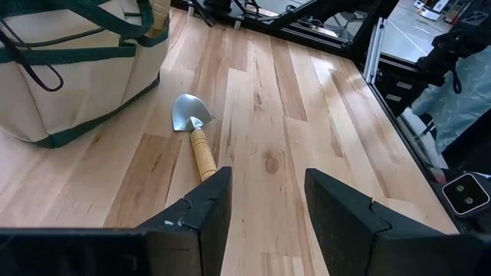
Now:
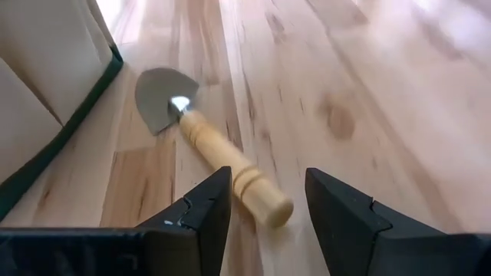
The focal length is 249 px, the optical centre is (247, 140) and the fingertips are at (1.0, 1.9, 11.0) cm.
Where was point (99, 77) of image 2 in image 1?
[148, 85]
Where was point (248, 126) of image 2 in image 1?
[224, 149]
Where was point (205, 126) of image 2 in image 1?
[204, 140]
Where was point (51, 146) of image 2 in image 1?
[109, 114]
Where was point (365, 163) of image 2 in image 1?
[276, 188]
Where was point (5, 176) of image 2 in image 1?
[80, 122]
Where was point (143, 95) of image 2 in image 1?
[178, 108]
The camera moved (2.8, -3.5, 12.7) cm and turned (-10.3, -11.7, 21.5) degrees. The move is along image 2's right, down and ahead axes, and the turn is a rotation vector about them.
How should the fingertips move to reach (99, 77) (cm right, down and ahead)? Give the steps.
Match in image 1: (148, 85)
Lens distortion: small
With the camera's turn undone = (148, 85) rotated by (10.3, 11.7, -21.5) degrees = (178, 73)
Shift in x = 178 - 99 = 79 px
Pixels from centre = 178 - 247 = -69 px
Depth = (focal length * move right - pixels from centre * move ahead) / shift = (249 * 2.8 - (-69) * 12.7) / 79 = (697.2 - (-876.3)) / 79 = 1573.5 / 79 = 19.9 cm
Right of the camera: about -12.0 cm
Down from the camera: about -5.1 cm
Offset = (right, down, depth) - fingertips = (-12.0, -5.1, 19.9) - (1.0, 1.9, 11.0) = (-13.0, -7.0, 8.9) cm
Would the fingertips close on that exact spot? no
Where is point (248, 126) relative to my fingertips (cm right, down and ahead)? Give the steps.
Match in image 1: (224, 149)
Lens distortion: small
With the camera's turn undone = (224, 149) rotated by (10.3, 11.7, -21.5) degrees = (271, 103)
Shift in x = 271 - 248 = 23 px
Pixels from centre = 271 - 247 = 24 px
Depth = (focal length * move right - pixels from centre * move ahead) / shift = (249 * 2.8 - 24 * 12.7) / 23 = (697.2 - 304.8) / 23 = 392.4 / 23 = 17.1 cm
Right of the camera = (x - centre x) * depth / focal length = (248 - 247) * 17.1 / 249 = 0.1 cm
Down from the camera = (y - centre y) * depth / focal length = (126 - 140) * 17.1 / 249 = -1.0 cm
Offset = (right, down, depth) - fingertips = (0.1, -1.0, 17.1) - (1.0, 1.9, 11.0) = (-0.9, -2.9, 6.1) cm
Would the fingertips close on that exact spot? no
